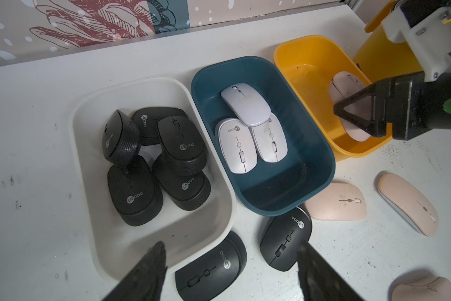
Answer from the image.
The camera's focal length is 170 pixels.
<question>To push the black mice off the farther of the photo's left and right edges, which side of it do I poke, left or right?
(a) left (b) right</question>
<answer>a</answer>
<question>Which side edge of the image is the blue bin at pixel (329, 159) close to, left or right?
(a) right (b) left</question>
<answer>a</answer>
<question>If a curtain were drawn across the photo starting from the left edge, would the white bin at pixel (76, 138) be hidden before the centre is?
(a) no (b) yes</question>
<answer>b</answer>
